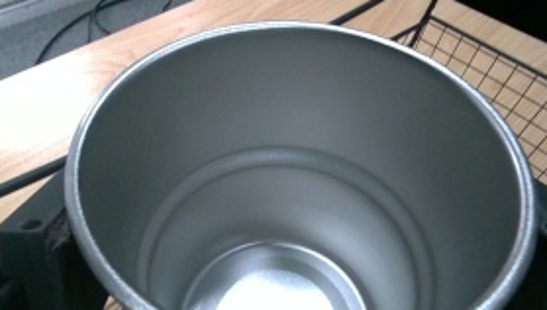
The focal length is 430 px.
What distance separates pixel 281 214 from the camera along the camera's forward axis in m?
0.126

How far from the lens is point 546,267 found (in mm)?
73

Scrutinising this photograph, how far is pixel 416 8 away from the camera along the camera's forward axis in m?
0.463

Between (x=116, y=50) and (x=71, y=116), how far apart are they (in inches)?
3.33

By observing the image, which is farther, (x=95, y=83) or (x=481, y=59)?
(x=481, y=59)

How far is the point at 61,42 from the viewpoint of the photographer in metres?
1.417

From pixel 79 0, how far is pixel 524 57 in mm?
1591

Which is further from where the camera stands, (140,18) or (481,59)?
(140,18)

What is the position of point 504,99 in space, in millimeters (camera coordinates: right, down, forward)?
(198, -47, 373)

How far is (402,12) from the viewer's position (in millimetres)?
454

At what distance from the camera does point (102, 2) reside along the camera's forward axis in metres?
1.576

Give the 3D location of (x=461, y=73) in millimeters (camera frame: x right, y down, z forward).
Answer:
(168, -73, 391)

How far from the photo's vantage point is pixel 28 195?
0.255 metres

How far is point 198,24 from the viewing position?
15.78 inches

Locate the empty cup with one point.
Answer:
[295,210]

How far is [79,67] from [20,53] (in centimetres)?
123.3
